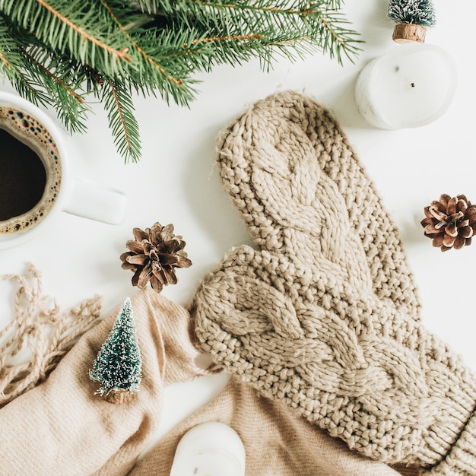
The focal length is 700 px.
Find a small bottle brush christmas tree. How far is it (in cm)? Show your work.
Location: (119, 360)
Edges: (112, 402), (128, 297)
Size in the image = sqrt((128 - 112)**2 + (402 - 297)**2) = 106 px
Real size ~ 7.5 cm
Depth = focal length * real size / size in the image = 700 * 7.5 / 106 = 49.5 cm
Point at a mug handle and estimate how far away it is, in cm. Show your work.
Location: (96, 203)
Edges: (69, 195), (125, 210)
Size in the image = sqrt((125 - 69)**2 + (210 - 195)**2) = 58 px
Real size ~ 3.7 cm
Depth = focal length * real size / size in the image = 700 * 3.7 / 58 = 44.7 cm
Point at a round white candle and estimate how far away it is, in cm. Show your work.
Location: (406, 87)
Edges: (358, 107), (454, 65)
Size in the image = sqrt((454 - 358)**2 + (107 - 65)**2) = 105 px
Real size ~ 7.3 cm
Depth = focal length * real size / size in the image = 700 * 7.3 / 105 = 48.7 cm
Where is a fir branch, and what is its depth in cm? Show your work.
Location: (122, 119)
Edges: (110, 78), (133, 161)
Size in the image = sqrt((133 - 110)**2 + (161 - 78)**2) = 86 px
Real size ~ 5.8 cm
Depth = focal length * real size / size in the image = 700 * 5.8 / 86 = 47.2 cm
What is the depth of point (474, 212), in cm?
51.1
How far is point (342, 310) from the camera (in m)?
0.506
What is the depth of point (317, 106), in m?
0.512
